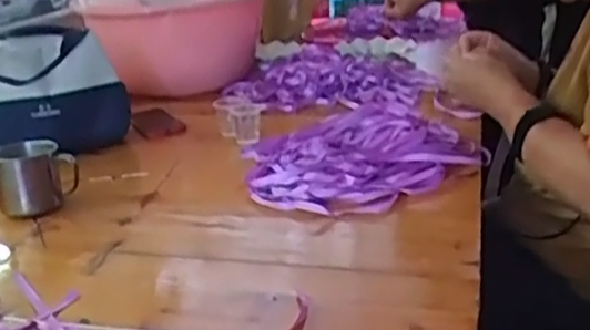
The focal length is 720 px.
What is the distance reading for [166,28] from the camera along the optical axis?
58.84 inches

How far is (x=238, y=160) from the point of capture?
1.020m

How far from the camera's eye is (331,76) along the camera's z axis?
1387 millimetres

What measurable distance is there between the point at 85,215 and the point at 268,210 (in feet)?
0.766

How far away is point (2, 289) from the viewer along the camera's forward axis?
720 mm

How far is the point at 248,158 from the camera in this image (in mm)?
1012

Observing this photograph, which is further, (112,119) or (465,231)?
(112,119)

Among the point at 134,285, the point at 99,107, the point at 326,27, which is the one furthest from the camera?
the point at 326,27

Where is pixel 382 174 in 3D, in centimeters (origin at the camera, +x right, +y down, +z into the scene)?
(10.9, 1.2, 90.0)

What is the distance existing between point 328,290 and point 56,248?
0.336 meters

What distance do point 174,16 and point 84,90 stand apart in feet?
1.311

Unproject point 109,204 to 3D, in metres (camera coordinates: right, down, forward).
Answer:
(-0.242, 0.051, 0.928)

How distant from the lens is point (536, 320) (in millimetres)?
899

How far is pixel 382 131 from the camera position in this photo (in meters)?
1.033

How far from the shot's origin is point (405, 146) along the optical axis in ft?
3.122

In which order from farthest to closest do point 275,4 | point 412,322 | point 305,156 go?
point 275,4, point 305,156, point 412,322

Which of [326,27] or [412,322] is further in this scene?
[326,27]

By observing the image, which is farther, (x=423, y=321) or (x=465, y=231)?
(x=465, y=231)

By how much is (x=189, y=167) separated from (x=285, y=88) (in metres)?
0.416

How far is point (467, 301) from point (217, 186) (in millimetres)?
407

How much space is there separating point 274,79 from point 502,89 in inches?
22.71

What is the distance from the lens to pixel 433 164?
0.915 metres

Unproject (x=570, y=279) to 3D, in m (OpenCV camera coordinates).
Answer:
(0.337, 0.141, 0.884)
